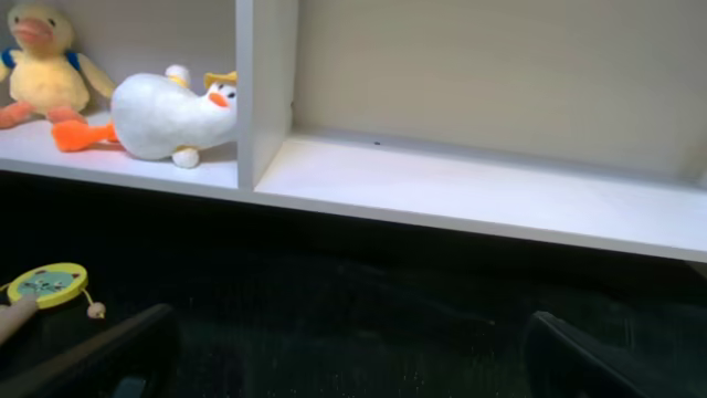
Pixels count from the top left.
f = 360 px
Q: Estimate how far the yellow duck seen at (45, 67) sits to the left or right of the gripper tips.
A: 31.8 centimeters to the left.
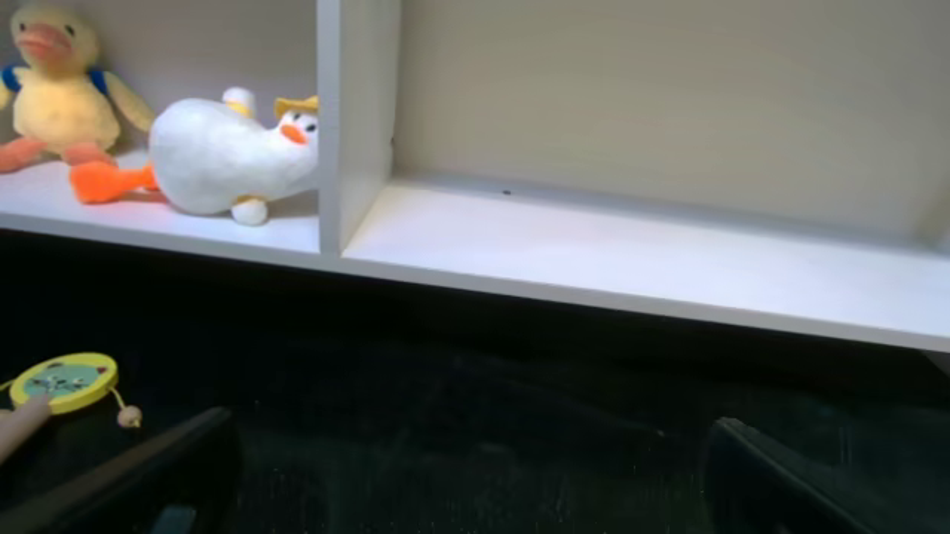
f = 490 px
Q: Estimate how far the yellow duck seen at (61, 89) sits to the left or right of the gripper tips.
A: 31.8 centimeters to the left.
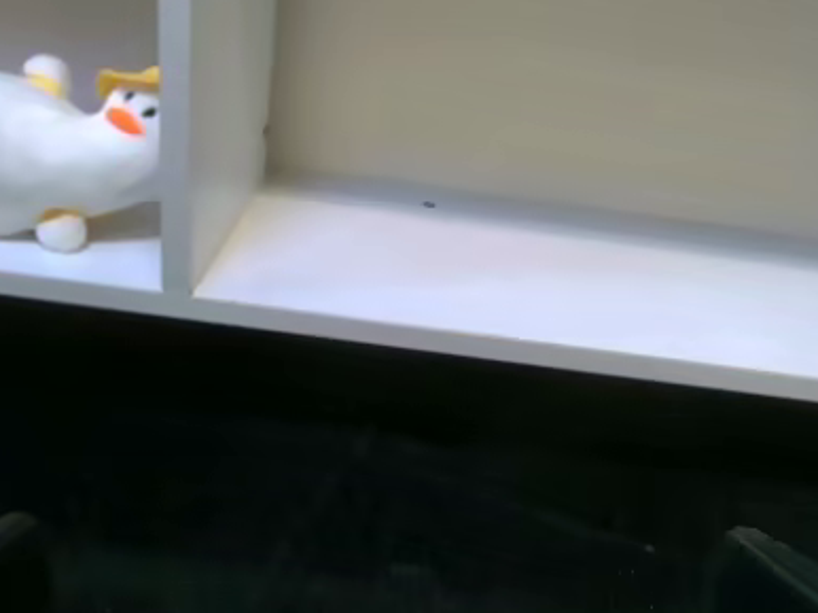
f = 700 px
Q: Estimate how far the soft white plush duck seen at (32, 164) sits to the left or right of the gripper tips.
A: 15.8 centimeters to the left.
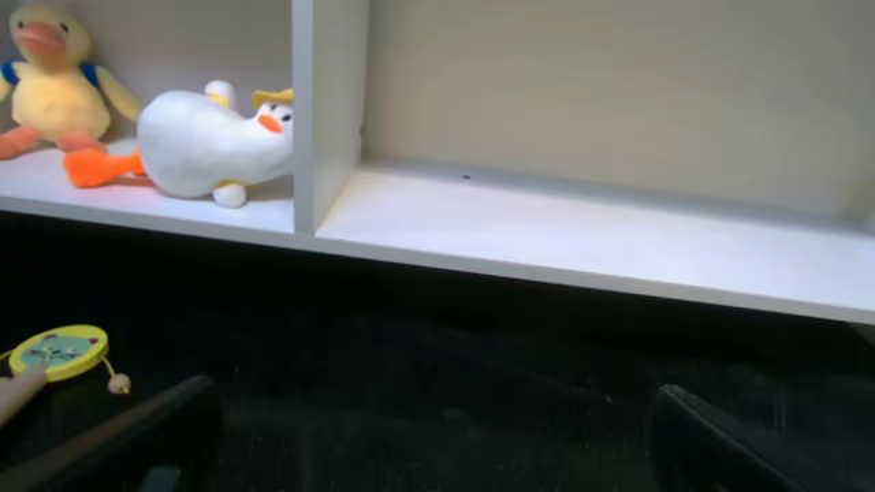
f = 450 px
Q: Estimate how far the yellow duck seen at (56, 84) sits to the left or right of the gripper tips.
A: 31.8 centimeters to the left.
